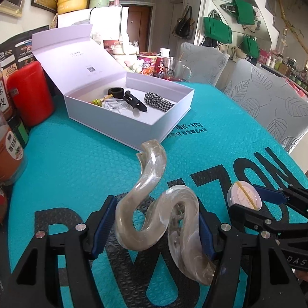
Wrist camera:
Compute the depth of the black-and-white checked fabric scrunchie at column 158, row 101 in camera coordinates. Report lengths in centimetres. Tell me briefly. Approximately 33 cm.
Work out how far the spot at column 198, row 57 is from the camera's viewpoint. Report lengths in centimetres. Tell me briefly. Its depth is about 78 cm.
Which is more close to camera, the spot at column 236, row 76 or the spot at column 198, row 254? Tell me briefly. The spot at column 198, row 254 is in front.
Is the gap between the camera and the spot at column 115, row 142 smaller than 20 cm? No
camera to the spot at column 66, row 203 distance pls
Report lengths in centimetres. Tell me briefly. Estimated at 16 cm.
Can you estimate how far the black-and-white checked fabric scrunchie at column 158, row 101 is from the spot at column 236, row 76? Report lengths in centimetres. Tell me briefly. The distance is about 47 cm.
